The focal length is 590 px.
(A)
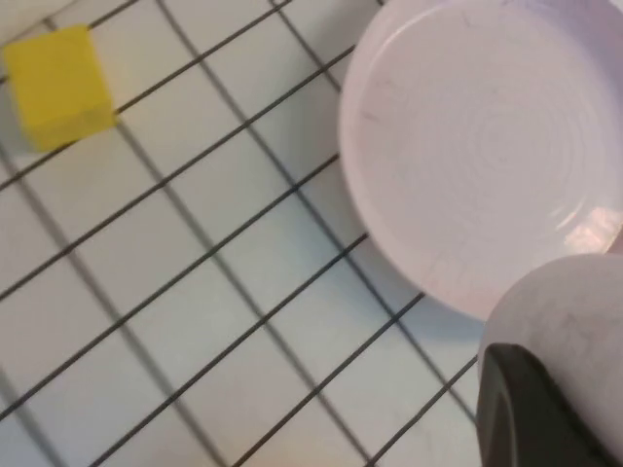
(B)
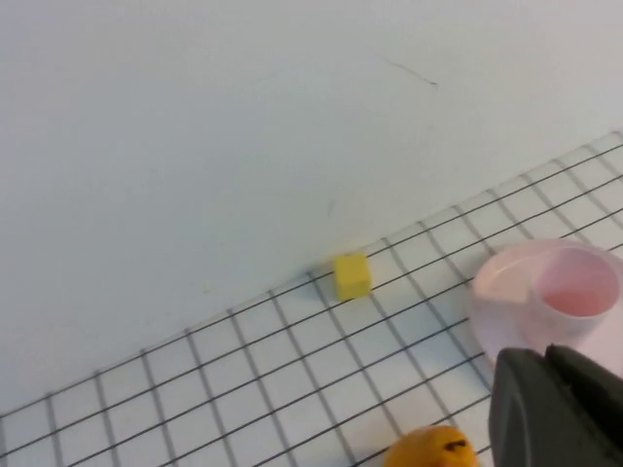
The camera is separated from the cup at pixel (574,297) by sixty-two centimetres.
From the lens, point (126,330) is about sixty-one centimetres away.
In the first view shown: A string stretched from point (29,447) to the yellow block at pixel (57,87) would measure seventeen centimetres.
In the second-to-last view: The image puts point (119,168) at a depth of thirty-two centimetres.
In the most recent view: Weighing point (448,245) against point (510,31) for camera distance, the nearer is point (510,31).
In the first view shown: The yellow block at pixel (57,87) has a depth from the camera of twenty-nine centimetres.
